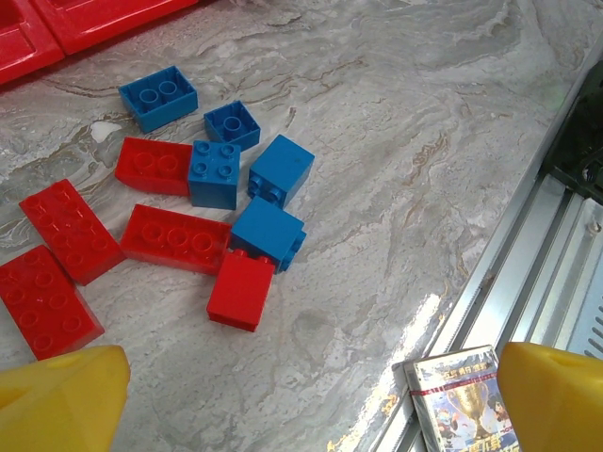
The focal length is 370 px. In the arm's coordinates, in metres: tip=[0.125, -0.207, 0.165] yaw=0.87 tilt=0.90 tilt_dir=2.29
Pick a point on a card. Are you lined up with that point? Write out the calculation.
Card: at (462, 390)
Going straight down, the gripper lands at: (266, 385)
Gap right in the picture ≈ 0.122 m
Gap up in the picture ≈ -0.003 m
Picture right, in the arm's axes = (cos(yaw), sin(yaw)) = (cos(0.87), sin(0.87)) = (0.645, 0.764)
Picture up, in the arm's axes = (-sin(yaw), cos(yaw)) = (-0.764, 0.645)
Move = gap right × picture right + gap up × picture up = 0.122 × (0.645, 0.764) + (-0.003) × (-0.764, 0.645) = (0.081, 0.091) m
Target = tip + move = (0.125, -0.207) + (0.081, 0.091) = (0.206, -0.116) m
Length of the move = √(0.081² + 0.091²) = 0.122 m
Lined up (within 0.02 m)? 0.122 ≥ 0.02, so no
